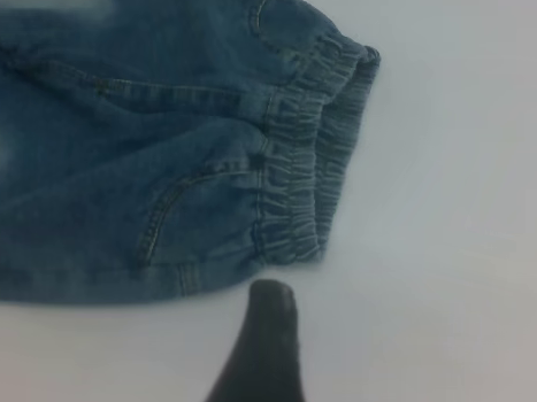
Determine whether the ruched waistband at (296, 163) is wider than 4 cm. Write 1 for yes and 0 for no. 1
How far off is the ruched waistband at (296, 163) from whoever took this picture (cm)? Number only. 51.0
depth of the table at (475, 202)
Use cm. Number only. 52.4
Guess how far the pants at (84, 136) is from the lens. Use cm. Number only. 53.9
